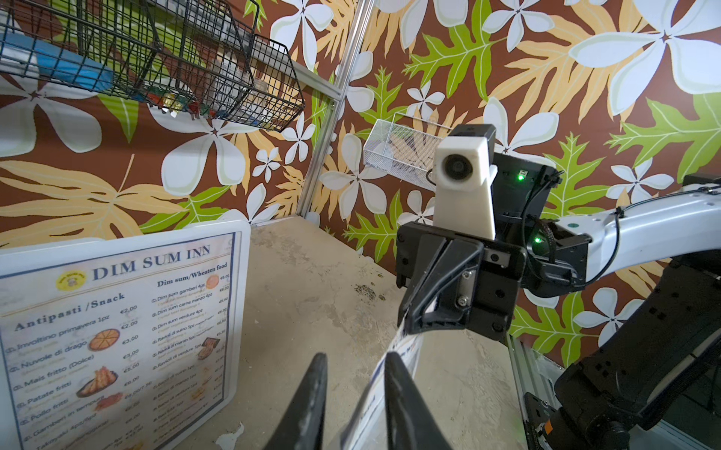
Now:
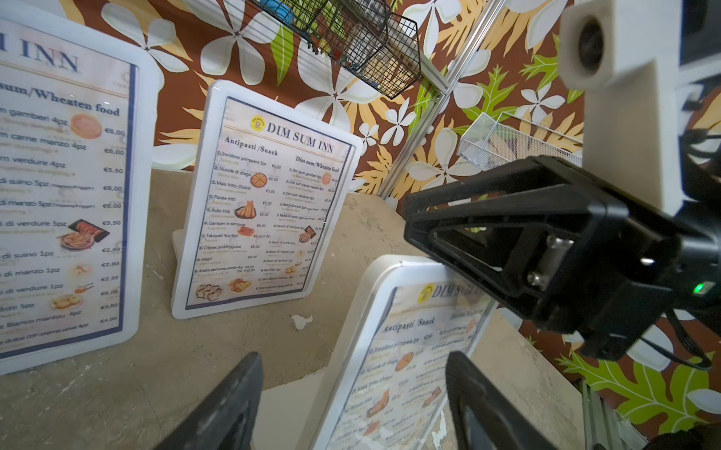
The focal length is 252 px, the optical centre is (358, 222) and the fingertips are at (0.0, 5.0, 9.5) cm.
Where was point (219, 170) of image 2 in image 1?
[23, 368]
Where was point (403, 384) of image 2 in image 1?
out of view
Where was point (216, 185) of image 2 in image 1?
[24, 388]
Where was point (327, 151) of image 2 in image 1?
[202, 255]
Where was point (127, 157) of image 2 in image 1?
out of view
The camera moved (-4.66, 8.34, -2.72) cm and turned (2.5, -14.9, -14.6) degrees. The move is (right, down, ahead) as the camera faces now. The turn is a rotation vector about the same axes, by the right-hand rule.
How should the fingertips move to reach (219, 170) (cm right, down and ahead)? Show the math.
Same point in image 1: (23, 368)
Lens distortion: small, but non-square pixels can throw off triangulation
Depth by eye ≈ 21.9 cm
Right of the camera ≈ -12.1 cm
Down from the camera ≈ -4.2 cm
Offset = (right, down, depth) − fingertips = (-12.1, -4.2, 21.9) − (0.0, 5.0, 9.5) = (-12.1, -9.2, 12.4) cm
Between the fingers? no
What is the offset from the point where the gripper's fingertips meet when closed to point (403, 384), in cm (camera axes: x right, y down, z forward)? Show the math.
Same point in image 1: out of view, so can't triangulate
Depth by eye ≈ 16.8 cm
Right of the camera ≈ 3.0 cm
Down from the camera ≈ 10.1 cm
Offset = (right, down, depth) − fingertips = (3.0, 10.1, 16.8) − (0.0, 5.0, 9.5) = (3.0, 5.1, 7.3) cm
Between the fingers? no
